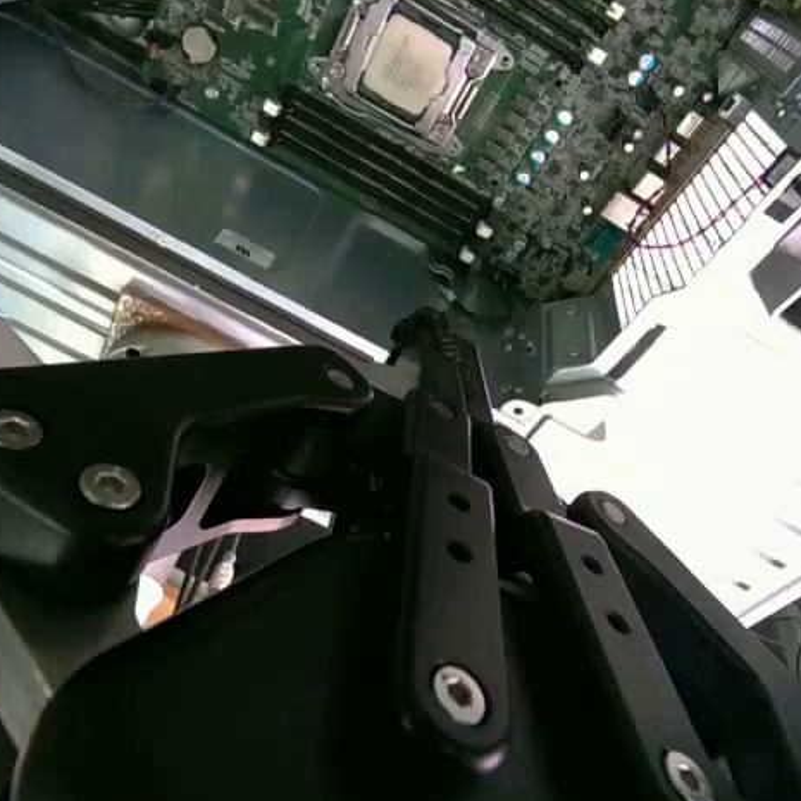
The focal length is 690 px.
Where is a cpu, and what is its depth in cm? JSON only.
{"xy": [409, 66], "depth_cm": 40.2}
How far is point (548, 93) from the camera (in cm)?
40.2
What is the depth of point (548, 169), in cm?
42.8
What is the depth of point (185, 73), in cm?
42.5
